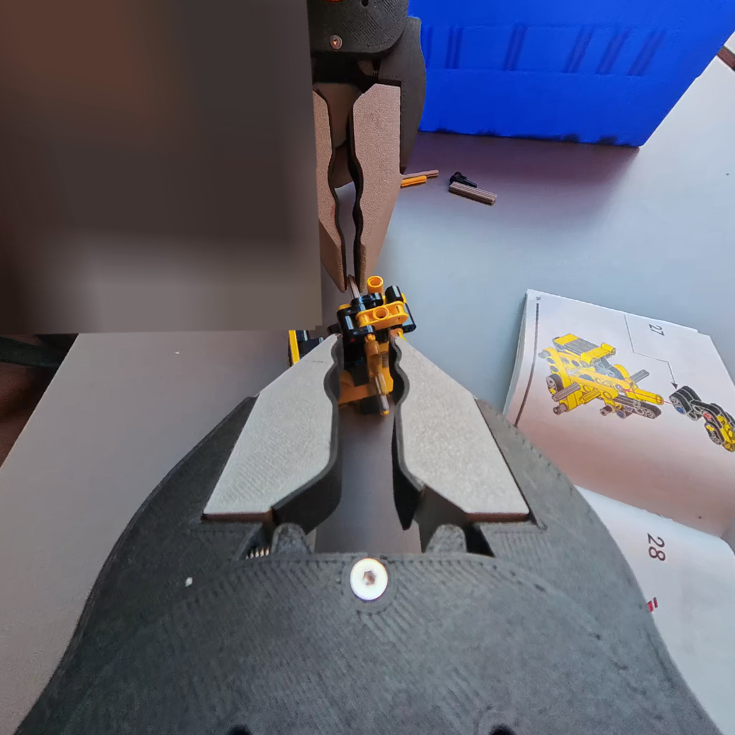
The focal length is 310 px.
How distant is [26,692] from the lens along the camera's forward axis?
126 millimetres

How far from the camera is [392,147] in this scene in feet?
0.525

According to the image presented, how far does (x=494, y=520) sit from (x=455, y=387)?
4.5cm

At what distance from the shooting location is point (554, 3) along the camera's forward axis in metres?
0.211

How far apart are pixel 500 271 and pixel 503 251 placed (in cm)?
2.1

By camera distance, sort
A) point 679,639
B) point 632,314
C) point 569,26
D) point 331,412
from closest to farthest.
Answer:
point 331,412 → point 679,639 → point 632,314 → point 569,26

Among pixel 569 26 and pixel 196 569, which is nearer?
pixel 196 569

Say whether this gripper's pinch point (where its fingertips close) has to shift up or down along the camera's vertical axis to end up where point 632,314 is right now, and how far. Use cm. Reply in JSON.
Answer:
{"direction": "up", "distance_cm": 1.9}

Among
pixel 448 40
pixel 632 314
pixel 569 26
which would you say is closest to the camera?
pixel 632 314

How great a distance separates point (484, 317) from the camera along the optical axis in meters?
0.203

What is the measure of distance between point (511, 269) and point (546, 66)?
0.172 metres

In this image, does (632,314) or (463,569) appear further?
(632,314)

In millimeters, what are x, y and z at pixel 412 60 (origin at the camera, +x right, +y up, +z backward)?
(23, 156, -156)

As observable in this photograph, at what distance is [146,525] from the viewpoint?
0.061 meters

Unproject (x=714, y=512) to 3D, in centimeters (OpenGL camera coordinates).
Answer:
(15.5, -6.5, -13.8)

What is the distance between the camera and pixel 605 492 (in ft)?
0.490

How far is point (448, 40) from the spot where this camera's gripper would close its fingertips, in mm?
266

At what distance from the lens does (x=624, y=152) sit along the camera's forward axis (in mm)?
278

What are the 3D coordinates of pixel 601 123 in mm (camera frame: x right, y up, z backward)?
(204, 213, -268)

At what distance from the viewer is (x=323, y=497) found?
0.071 meters

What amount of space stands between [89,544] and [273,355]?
0.425 ft

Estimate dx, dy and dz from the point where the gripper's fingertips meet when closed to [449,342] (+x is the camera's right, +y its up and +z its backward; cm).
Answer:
(5.2, 0.2, -4.2)

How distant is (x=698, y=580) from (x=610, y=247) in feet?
0.672

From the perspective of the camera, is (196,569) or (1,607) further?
(1,607)

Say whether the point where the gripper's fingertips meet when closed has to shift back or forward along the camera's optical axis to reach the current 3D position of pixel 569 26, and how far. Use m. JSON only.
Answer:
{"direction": "forward", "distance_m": 0.067}

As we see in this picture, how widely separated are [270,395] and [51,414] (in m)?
0.184

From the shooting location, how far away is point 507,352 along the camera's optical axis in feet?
0.620
